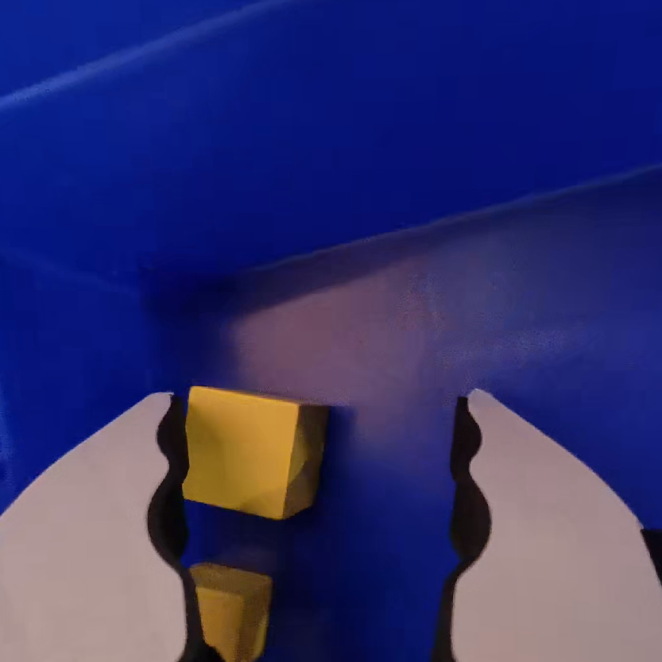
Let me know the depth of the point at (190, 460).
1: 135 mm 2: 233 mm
1
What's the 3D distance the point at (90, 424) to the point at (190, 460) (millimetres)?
25 mm.
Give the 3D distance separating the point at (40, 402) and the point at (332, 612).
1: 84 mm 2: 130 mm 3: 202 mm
1
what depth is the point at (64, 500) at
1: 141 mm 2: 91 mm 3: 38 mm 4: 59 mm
2
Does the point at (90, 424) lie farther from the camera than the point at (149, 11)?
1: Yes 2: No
1
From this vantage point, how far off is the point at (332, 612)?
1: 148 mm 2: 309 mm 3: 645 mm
1
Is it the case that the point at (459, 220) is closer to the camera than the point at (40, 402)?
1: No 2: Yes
1
